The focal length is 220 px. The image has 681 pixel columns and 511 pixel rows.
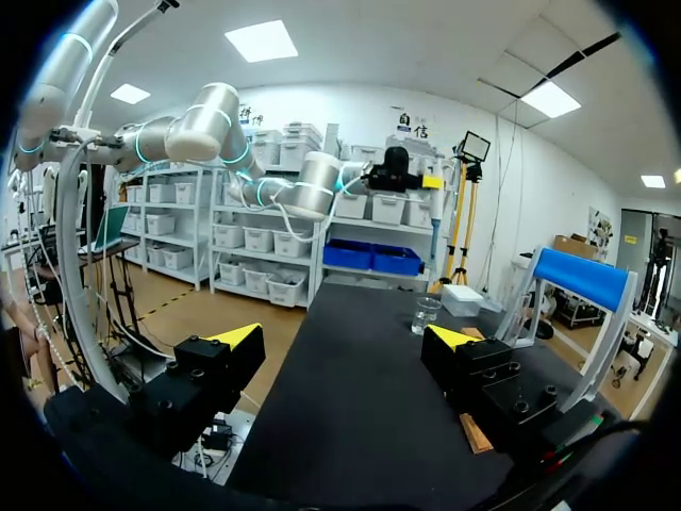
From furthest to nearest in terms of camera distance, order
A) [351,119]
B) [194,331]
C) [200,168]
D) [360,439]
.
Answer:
[351,119] > [200,168] > [194,331] > [360,439]

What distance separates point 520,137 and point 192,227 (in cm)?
473.2

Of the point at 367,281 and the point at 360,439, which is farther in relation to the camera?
the point at 367,281

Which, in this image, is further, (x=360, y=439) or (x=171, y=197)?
(x=171, y=197)

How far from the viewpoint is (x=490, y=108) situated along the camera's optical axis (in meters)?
1.98

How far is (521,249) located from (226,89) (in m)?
3.33

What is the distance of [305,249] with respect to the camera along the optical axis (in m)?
2.18

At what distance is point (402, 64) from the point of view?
5.466 ft

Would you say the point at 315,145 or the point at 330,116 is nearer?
the point at 315,145

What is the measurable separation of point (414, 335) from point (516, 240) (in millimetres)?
2789

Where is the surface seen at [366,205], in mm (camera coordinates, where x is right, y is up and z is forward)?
(190, 372, 1954)

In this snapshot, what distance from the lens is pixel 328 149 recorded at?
6.024ft

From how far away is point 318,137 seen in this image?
2.06m

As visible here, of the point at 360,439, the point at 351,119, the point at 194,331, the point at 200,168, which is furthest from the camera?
the point at 351,119

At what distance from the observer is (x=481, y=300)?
1.995 ft

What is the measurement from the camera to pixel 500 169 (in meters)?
2.20

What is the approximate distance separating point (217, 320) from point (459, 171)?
2.49m

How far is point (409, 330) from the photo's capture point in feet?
1.74

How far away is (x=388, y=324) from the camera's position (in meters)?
0.56

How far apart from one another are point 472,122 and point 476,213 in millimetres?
1158

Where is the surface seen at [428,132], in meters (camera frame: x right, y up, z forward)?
(0.962, 1.335, 2.224)

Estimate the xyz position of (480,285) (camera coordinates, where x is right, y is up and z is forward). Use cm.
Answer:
(171.0, -47.5, 244.0)

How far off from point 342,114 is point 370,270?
1.79 meters
